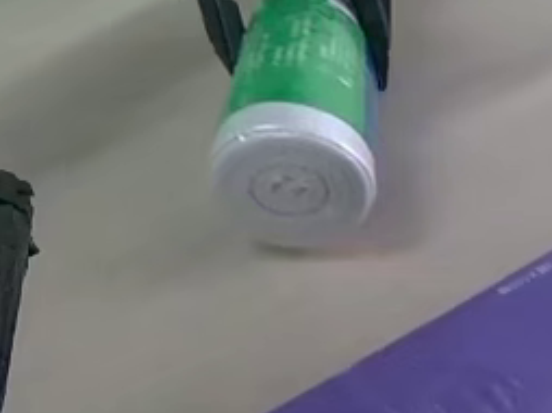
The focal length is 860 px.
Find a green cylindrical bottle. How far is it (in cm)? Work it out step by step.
Position in the image: (294, 177)
Edge pixels: (231, 95), (372, 95)
Span in the image = 372 - 231 = 141 px
Real span ≈ 5.1 cm
Depth = focal length · real span / span in the image = 860 · 5.1 / 141 = 31.1 cm
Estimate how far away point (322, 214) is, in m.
0.289
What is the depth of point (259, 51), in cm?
30.9
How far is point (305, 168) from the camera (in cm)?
28.1
